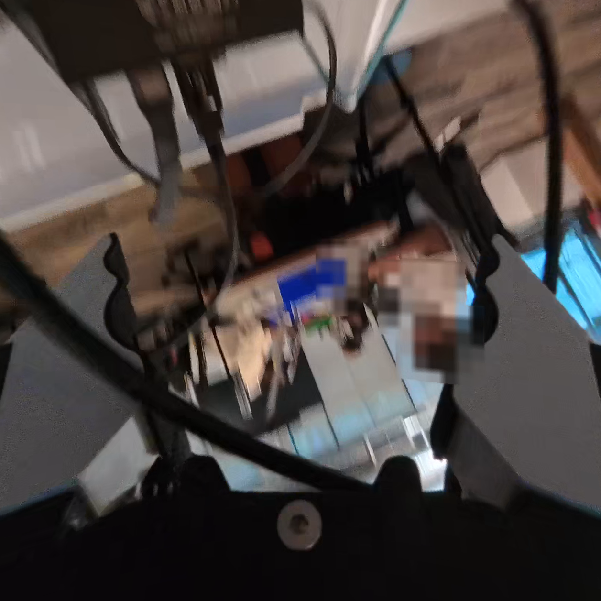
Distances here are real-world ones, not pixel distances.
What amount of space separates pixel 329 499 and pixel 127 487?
0.124 ft

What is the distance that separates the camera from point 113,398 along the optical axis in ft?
0.243

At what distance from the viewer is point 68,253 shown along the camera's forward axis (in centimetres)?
212.2

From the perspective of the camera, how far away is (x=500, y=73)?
2.031 m

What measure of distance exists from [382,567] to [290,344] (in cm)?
309.1

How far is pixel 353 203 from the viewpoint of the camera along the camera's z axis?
1768 millimetres

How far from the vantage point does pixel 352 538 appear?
0.053m

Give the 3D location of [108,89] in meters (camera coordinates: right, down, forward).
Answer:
(-0.108, -0.120, 0.204)

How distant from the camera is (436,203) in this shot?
1631 millimetres

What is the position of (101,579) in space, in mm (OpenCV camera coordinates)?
(-24, 32, 50)

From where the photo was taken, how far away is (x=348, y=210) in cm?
171.4

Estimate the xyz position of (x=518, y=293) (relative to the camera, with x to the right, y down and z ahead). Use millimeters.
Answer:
(55, -3, 97)

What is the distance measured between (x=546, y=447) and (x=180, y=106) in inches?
9.00

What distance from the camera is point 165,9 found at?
0.432 ft

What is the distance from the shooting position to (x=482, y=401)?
7.3 cm
